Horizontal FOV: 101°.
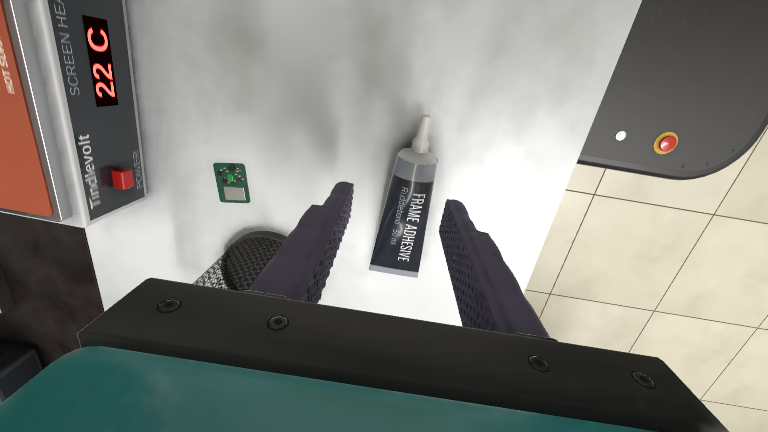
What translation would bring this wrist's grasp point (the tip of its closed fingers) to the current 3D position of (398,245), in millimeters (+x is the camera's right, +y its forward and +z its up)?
(3, 60, -30)

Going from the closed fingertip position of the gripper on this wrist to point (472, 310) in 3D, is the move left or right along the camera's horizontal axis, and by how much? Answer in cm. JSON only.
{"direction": "right", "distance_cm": 2.5}

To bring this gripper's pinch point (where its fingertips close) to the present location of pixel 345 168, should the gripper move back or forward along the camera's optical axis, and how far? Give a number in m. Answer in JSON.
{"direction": "forward", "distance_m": 0.045}

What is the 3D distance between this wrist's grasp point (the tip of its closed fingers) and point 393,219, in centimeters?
4.7

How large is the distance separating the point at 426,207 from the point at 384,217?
0.114ft

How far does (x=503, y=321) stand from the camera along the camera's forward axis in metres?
0.100

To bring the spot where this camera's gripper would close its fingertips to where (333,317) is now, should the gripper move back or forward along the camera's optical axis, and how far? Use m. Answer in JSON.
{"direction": "back", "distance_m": 0.134}

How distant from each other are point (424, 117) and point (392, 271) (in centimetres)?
13.8

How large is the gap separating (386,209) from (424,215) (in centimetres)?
3.0

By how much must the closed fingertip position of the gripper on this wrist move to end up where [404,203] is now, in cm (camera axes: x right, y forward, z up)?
(0.7, 3.4, 0.4)

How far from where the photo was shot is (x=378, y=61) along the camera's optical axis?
0.729 ft

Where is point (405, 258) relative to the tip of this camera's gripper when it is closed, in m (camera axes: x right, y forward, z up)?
(0.010, 0.069, -0.042)

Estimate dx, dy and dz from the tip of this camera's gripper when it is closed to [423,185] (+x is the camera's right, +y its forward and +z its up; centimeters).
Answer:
(2.0, 2.4, 1.7)

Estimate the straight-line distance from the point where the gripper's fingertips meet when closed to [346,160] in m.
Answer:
0.069

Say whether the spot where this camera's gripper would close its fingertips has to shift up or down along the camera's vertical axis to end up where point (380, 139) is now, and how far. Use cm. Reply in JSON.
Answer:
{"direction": "up", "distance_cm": 5.3}

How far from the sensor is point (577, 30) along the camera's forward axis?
0.685 feet

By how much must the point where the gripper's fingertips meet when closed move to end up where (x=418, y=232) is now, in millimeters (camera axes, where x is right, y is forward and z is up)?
(19, 52, -19)

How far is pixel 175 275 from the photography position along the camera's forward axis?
0.996 feet

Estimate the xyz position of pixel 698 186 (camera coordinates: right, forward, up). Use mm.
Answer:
(973, 986, 91)

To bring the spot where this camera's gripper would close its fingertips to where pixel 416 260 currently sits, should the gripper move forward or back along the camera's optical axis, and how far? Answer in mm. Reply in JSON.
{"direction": "forward", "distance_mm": 70}
